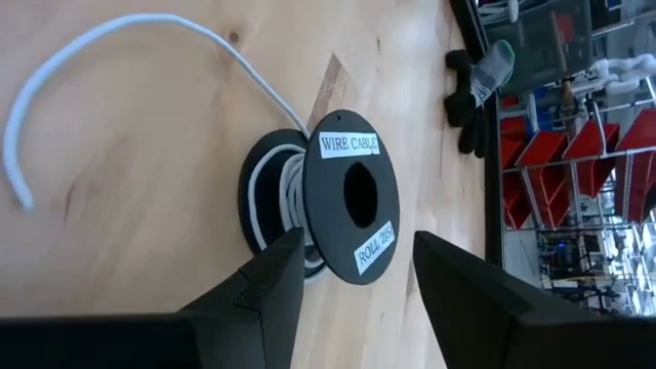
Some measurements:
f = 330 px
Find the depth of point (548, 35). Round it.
184 centimetres.

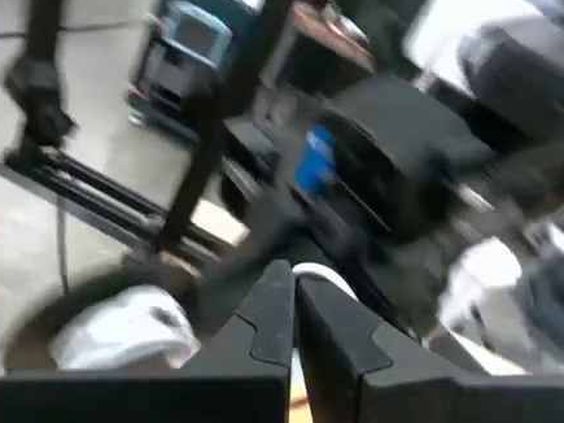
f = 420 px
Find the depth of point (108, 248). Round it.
157 centimetres.

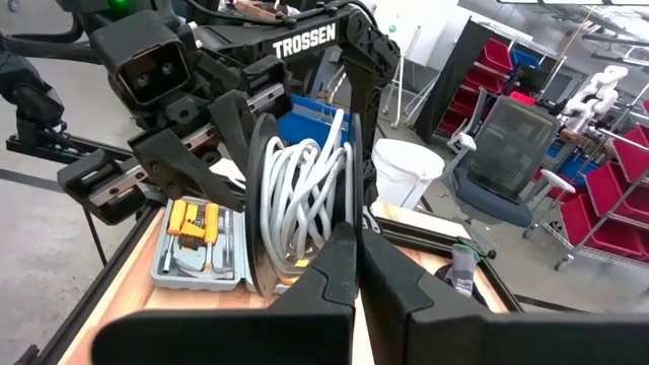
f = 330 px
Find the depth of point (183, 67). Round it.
24 centimetres.

